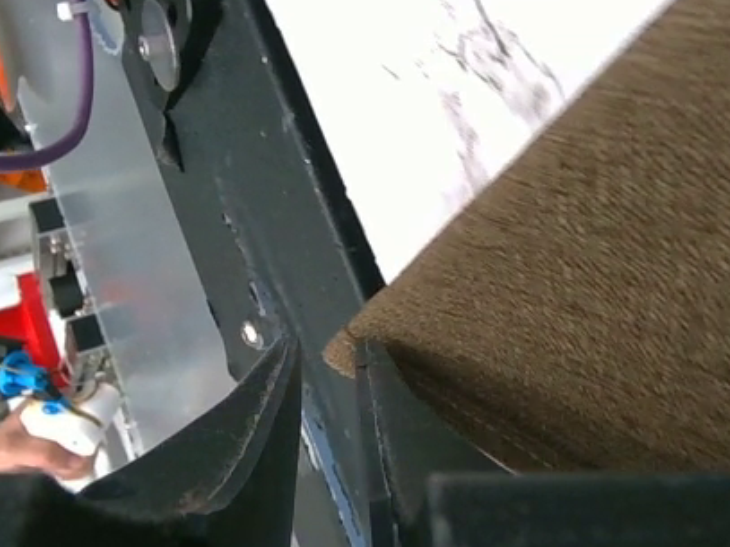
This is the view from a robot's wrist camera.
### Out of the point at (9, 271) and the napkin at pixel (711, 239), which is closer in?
napkin at pixel (711, 239)

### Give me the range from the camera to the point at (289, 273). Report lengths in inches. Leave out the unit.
8.1

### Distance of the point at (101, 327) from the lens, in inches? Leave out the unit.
24.4

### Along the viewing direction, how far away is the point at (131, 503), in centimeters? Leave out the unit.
6.7

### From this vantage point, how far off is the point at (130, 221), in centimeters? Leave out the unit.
38.4

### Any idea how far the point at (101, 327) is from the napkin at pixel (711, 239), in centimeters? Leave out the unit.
60.5

